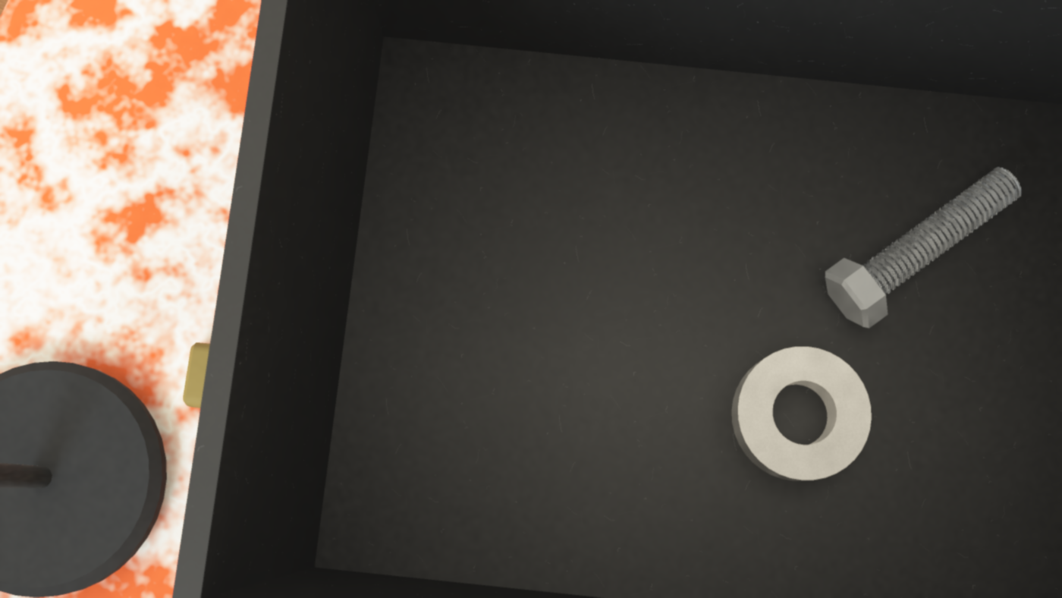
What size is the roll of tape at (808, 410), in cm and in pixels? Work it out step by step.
Actual span ≈ 6.9 cm
Edge pixels: (742, 450), (860, 379)
Span in pixels = √((860 − 742)² + (450 − 379)²) = 138 px
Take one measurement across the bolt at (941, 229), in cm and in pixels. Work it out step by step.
Actual span ≈ 11.2 cm
Edge pixels: (838, 306), (1014, 176)
Span in pixels = √((1014 − 838)² + (306 − 176)²) = 219 px
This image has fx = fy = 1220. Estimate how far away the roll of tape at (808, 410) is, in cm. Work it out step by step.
Depth = focal length × actual span / span in pixels = 1220 × 6.9 / 138 = 61.0 cm
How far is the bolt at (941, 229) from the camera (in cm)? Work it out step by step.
Depth = focal length × actual span / span in pixels = 1220 × 11.2 / 219 = 62.4 cm
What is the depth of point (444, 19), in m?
0.62
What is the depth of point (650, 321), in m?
0.63
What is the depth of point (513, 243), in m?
0.64
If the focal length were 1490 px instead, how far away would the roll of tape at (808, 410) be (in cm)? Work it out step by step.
Depth = focal length × actual span / span in pixels = 1490 × 6.9 / 138 = 74.5 cm
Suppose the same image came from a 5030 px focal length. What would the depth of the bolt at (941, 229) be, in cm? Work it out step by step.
Depth = focal length × actual span / span in pixels = 5030 × 11.2 / 219 = 257.2 cm
